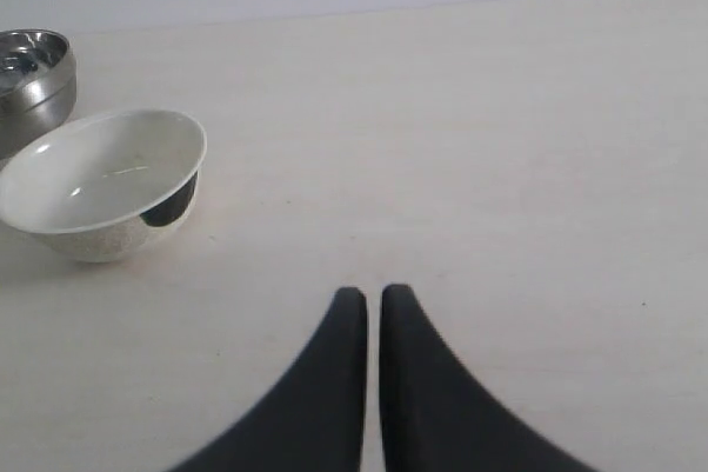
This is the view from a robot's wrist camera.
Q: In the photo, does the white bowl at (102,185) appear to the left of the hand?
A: yes
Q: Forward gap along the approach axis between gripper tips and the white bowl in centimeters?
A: 28.3
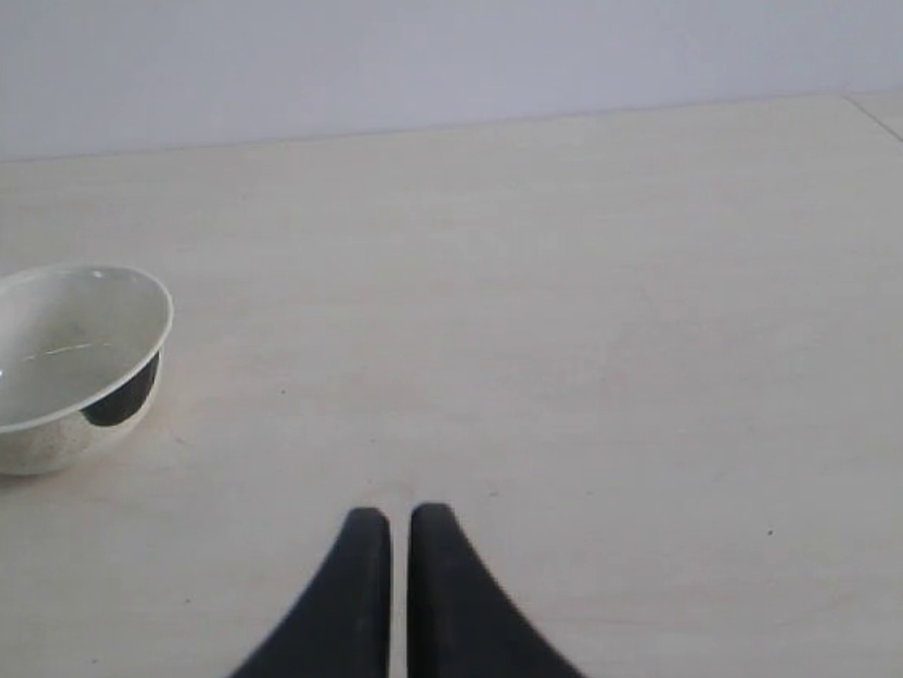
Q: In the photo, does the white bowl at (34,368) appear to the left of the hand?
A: yes
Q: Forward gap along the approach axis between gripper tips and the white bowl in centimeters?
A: 28.4
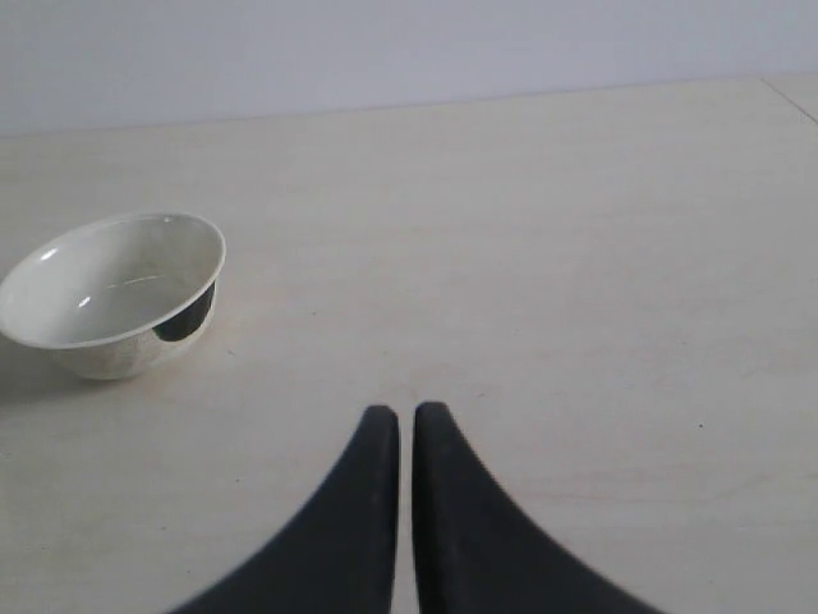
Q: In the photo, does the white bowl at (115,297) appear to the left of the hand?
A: yes
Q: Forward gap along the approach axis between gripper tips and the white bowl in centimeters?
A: 28.3
